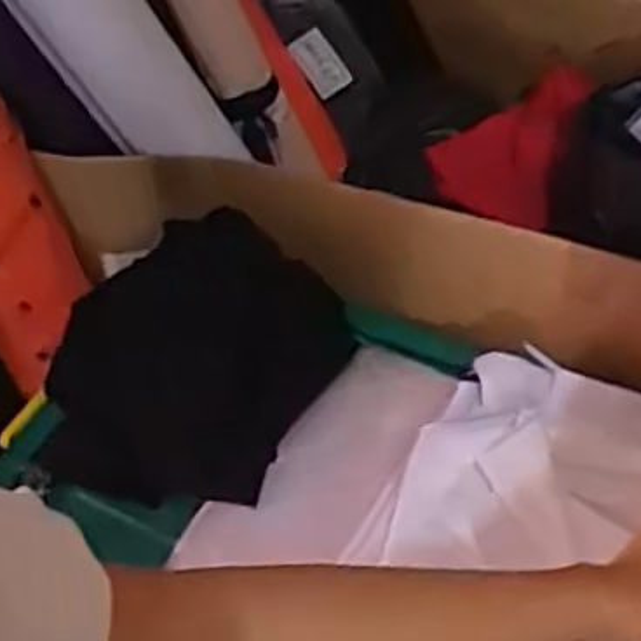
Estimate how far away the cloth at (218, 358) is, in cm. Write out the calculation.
Edges: (237, 211), (58, 479)
Physical size ~ 33.2 cm
Apparent size = sqrt((237 - 58)**2 + (479 - 211)**2) = 322 px
Focal length ~ 1000 px
Distance = focal length * physical size / apparent size = 1000 * 33.2 / 322 = 103.1 cm
